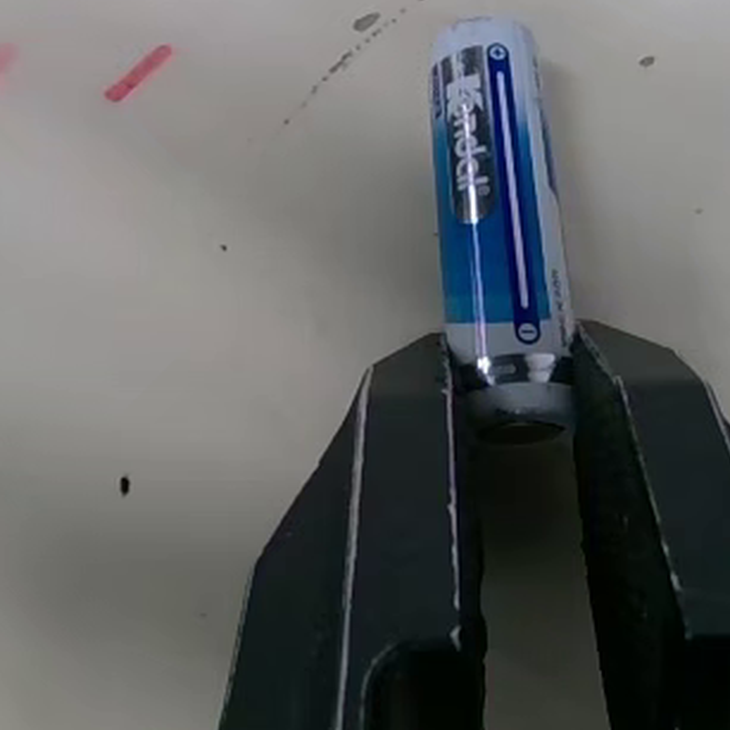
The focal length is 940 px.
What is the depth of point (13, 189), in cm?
11.9
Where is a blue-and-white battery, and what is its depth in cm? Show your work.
Position in the image: (510, 322)
Opposite edges: (441, 229), (560, 221)
Apparent span = sqrt((560 - 441)**2 + (229 - 221)**2) = 119 px
True span ~ 1.3 cm
Depth = focal length * true span / apparent span = 940 * 1.3 / 119 = 10.3 cm
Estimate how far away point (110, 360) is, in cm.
10.8
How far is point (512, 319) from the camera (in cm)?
9.4
